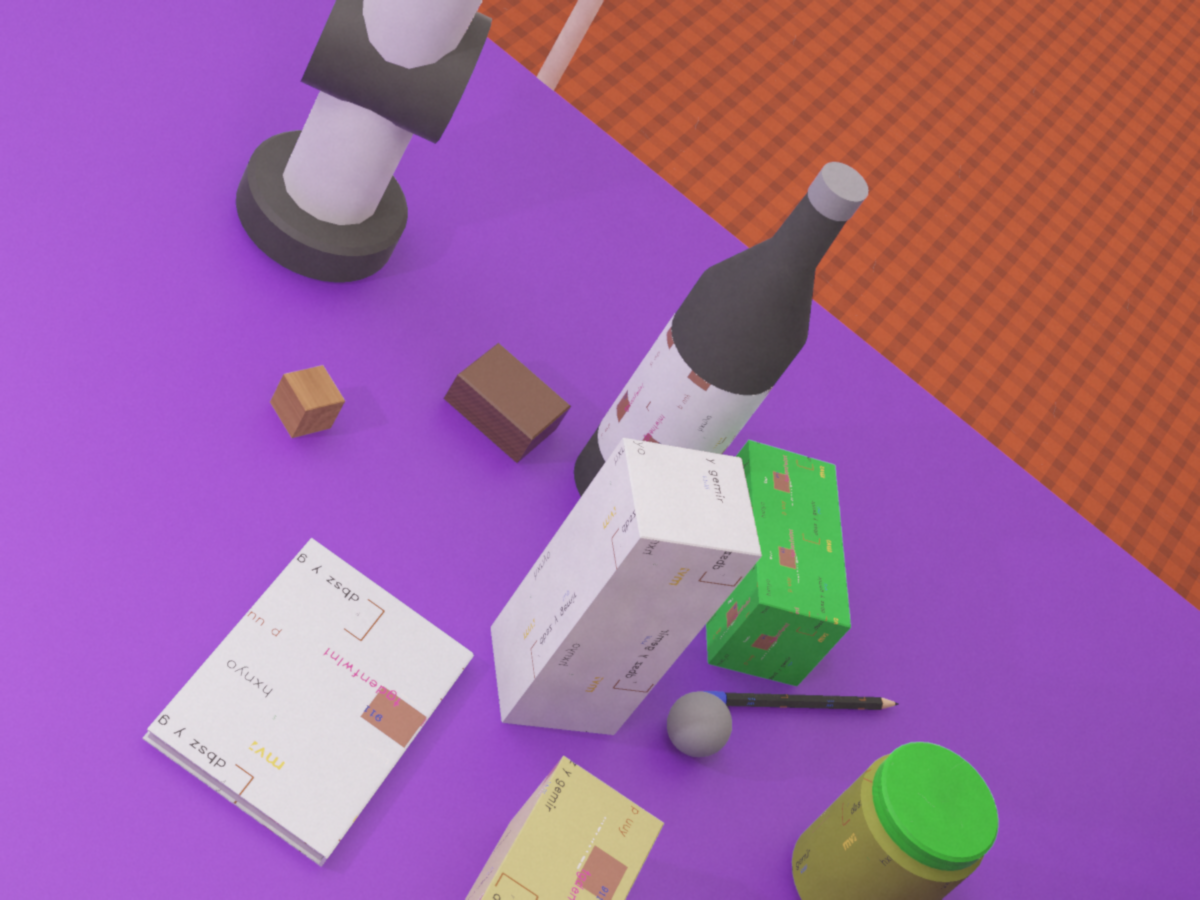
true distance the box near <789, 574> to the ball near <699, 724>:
0.12 m.
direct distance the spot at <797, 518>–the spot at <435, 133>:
0.33 m.
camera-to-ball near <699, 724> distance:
1.30 m.
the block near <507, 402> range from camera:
1.41 m.
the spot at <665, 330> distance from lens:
1.34 m.
